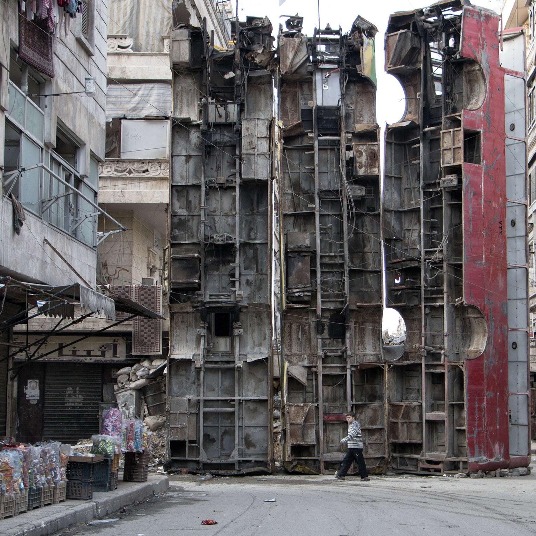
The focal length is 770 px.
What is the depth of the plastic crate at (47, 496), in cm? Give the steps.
Opposite edges: (47, 484), (47, 505)
Actual size ≈ 28.3 cm
Size in pixels = 505 − 484 = 21 px
Depth = focal length × actual size / size in pixels = 770 × 28.3 / 21 = 1037.7 cm
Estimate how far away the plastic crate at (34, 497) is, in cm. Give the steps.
Opposite edges: (31, 487), (31, 510)
Actual size ≈ 30.3 cm
Size in pixels = 510 − 487 = 23 px
Depth = focal length × actual size / size in pixels = 770 × 30.3 / 23 = 1014.4 cm
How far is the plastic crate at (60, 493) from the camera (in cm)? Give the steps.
Opposite edges: (59, 481), (58, 502)
Actual size ≈ 30.3 cm
Size in pixels = √((59 − 58)² + (502 − 481)²) = 21 px
Depth = focal length × actual size / size in pixels = 770 × 30.3 / 21 = 1111.0 cm
